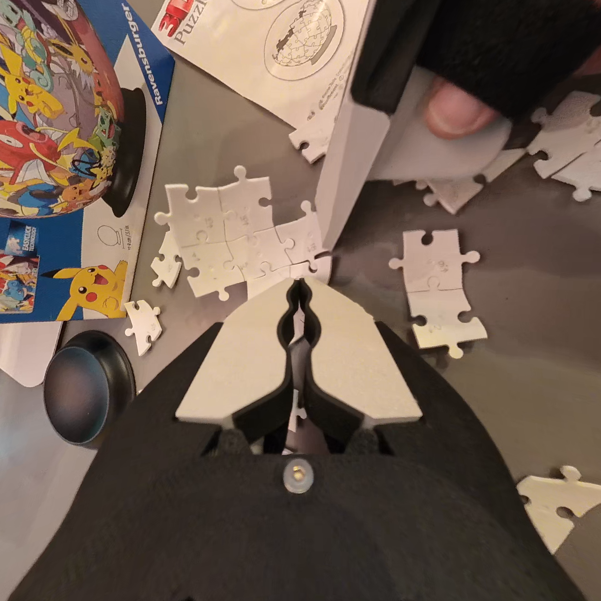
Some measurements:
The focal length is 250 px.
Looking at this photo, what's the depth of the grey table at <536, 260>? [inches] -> 4.4 inches.
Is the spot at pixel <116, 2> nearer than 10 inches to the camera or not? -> Yes.
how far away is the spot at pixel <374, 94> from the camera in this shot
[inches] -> 2.9 inches.
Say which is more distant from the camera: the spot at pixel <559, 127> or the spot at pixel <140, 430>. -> The spot at pixel <559, 127>.
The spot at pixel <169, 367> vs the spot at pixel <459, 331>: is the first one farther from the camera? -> No.
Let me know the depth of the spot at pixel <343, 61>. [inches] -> 5.6 inches.
